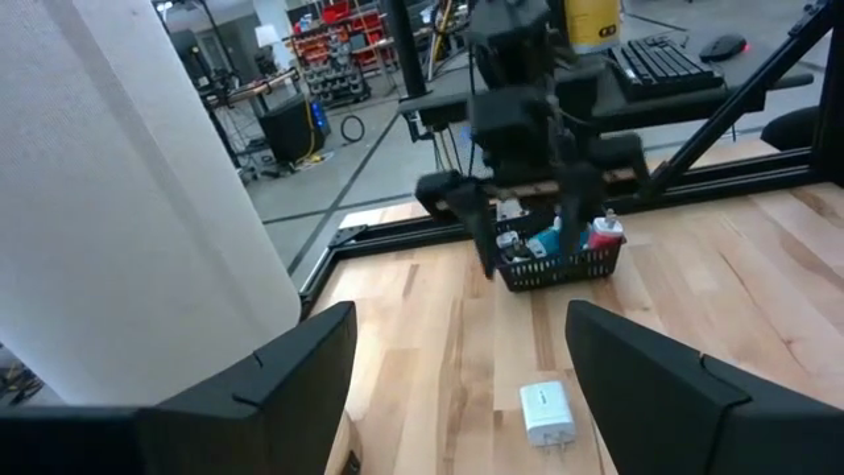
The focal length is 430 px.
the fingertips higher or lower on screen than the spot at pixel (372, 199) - lower
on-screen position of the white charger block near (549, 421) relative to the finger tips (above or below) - below
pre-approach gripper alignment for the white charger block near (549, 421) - right by 90 mm / down by 200 mm
